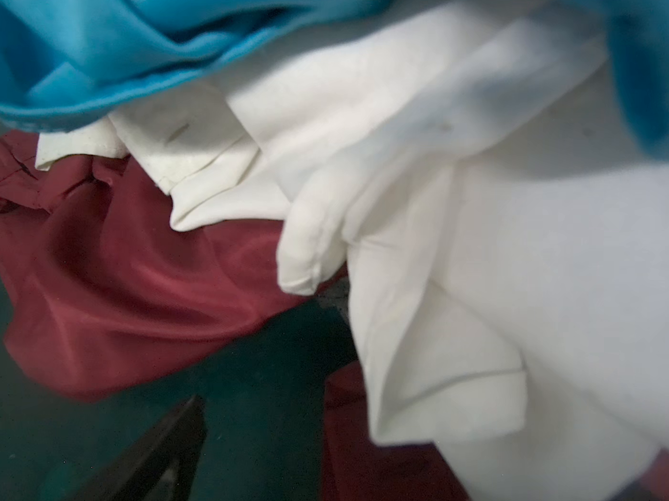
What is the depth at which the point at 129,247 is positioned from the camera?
5.01 inches

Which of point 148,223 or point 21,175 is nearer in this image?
point 148,223

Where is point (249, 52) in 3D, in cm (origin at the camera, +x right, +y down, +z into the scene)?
(-1.6, -3.5, 5.9)

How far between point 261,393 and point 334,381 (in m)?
0.04

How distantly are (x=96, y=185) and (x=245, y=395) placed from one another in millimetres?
146

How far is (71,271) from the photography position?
13.4 cm

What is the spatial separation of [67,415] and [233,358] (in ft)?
0.25

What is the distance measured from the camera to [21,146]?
25.5 centimetres

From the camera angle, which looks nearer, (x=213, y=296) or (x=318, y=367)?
(x=213, y=296)

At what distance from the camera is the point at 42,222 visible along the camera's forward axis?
19.6 centimetres

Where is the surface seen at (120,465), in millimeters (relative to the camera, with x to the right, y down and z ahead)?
(-44, 42, 71)

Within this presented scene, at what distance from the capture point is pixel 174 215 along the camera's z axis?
11.8cm

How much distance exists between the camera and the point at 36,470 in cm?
14.9

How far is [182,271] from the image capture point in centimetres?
11.5

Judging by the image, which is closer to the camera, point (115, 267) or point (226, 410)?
point (115, 267)

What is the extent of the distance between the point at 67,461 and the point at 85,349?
0.190 ft

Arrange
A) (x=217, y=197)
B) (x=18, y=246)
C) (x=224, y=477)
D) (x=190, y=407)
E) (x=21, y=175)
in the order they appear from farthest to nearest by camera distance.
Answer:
(x=21, y=175) > (x=18, y=246) > (x=224, y=477) > (x=217, y=197) > (x=190, y=407)

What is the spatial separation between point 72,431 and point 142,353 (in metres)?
0.07

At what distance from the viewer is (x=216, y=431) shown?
0.499 feet

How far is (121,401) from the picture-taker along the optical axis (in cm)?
16.1

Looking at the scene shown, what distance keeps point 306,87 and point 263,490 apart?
0.15 meters

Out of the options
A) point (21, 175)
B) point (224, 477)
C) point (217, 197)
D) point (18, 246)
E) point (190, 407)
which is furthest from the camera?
point (21, 175)

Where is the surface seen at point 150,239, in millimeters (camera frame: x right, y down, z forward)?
(-67, -4, 122)
